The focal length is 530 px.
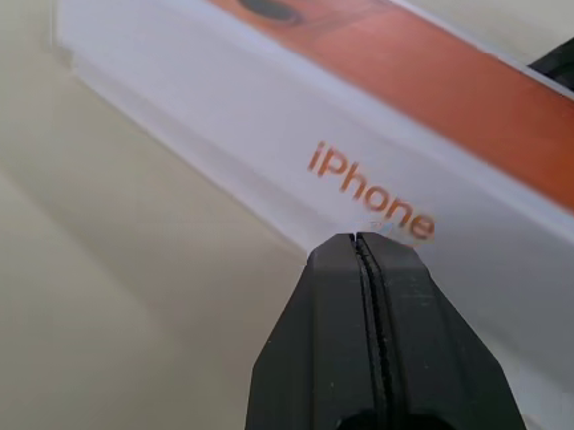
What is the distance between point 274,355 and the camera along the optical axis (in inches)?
2.70

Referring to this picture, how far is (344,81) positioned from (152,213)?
5.2 centimetres

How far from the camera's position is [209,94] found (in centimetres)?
11.8

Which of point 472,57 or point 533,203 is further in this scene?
point 472,57

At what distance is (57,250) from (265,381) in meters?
0.060

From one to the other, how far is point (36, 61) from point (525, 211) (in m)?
0.125

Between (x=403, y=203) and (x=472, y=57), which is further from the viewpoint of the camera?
(x=472, y=57)

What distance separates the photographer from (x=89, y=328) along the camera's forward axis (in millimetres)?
96

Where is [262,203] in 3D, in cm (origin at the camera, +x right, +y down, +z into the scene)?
(-0.6, -0.3, 12.5)

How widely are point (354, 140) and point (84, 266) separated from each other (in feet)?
0.191

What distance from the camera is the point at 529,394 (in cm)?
10.4

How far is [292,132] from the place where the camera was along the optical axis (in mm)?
108

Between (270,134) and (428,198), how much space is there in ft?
0.120

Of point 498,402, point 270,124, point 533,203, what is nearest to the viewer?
point 498,402

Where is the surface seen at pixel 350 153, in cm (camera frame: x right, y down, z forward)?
(1.2, -1.2, 10.1)

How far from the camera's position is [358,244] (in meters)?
0.092

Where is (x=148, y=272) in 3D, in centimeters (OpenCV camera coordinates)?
(-2.8, 1.2, 10.8)

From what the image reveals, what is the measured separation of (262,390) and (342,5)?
11.2 centimetres

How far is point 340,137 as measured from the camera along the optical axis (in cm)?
10.1

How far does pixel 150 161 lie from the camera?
0.129 m

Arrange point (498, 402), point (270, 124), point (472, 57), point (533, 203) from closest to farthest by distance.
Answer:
point (498, 402) → point (533, 203) → point (270, 124) → point (472, 57)

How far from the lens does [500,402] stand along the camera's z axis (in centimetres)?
6.1

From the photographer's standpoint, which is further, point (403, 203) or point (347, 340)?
point (403, 203)
